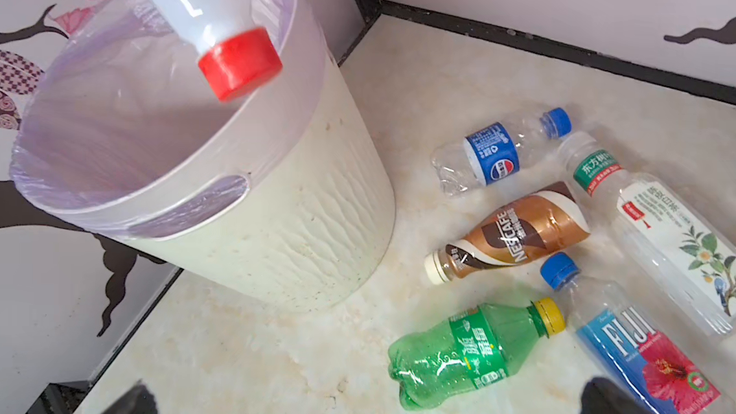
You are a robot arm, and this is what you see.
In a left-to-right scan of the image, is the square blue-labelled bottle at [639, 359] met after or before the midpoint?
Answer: after
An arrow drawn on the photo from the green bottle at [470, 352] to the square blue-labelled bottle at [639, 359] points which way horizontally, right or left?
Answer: right
